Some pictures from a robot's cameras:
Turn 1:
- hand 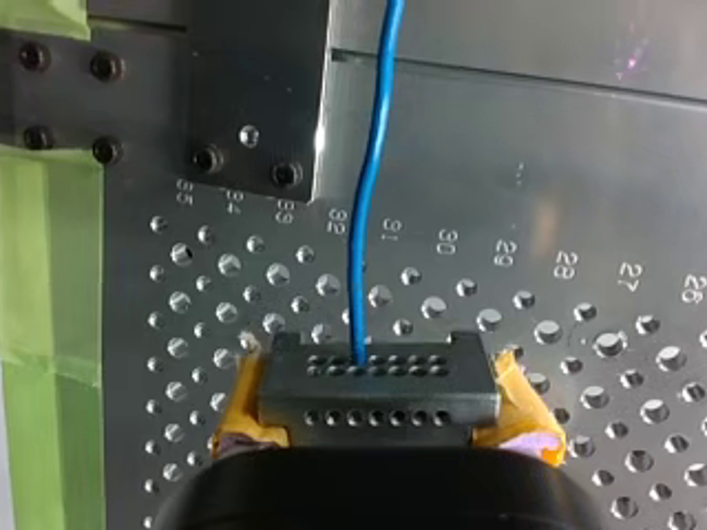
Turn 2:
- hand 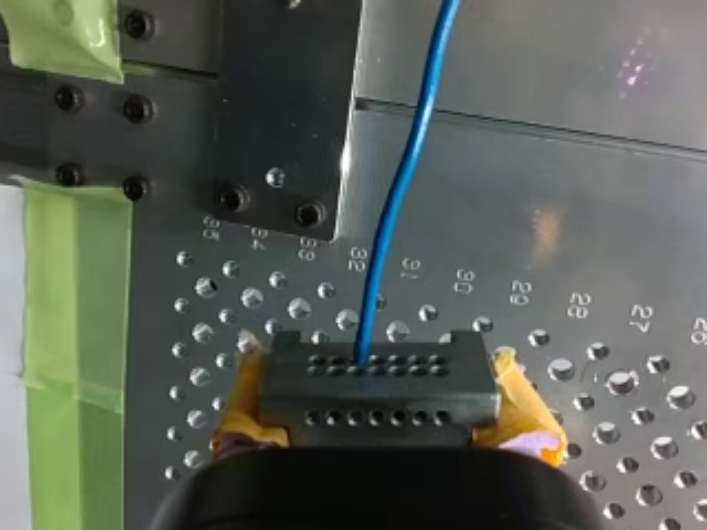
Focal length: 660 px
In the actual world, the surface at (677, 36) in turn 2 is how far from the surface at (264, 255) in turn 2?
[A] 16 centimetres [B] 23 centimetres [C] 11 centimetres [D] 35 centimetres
[A]
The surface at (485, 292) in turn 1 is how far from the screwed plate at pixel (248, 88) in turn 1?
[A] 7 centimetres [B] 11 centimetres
[B]
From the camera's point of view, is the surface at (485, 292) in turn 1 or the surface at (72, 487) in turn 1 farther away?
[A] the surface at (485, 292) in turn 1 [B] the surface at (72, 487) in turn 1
[B]
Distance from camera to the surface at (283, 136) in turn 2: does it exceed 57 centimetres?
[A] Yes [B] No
[B]
